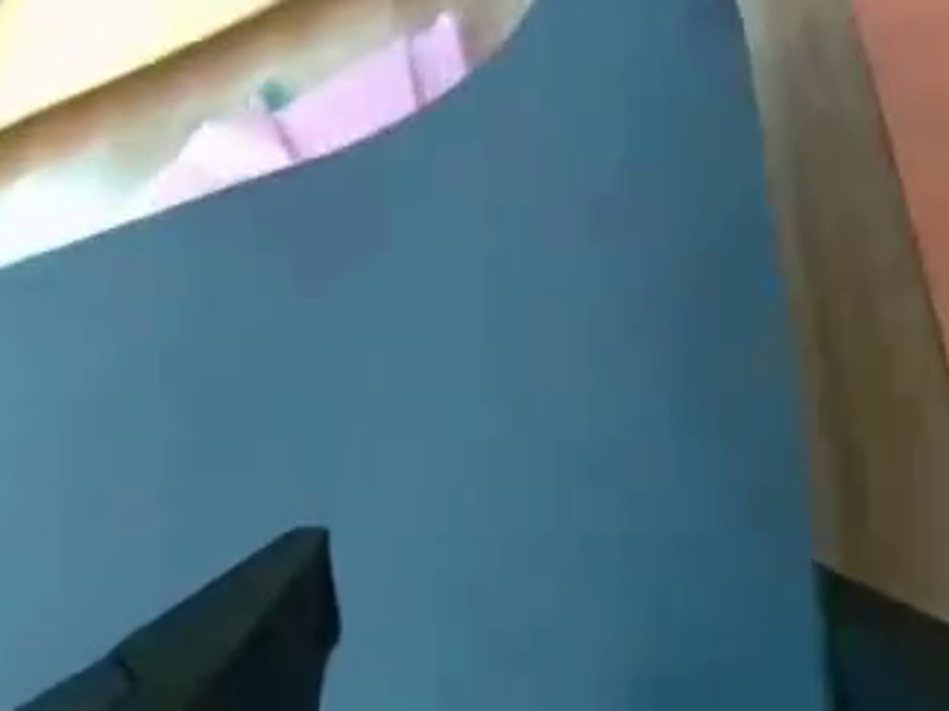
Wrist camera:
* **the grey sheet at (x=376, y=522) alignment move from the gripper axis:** 2 centimetres left, then 3 centimetres down
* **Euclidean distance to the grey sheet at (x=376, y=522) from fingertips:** 8 centimetres
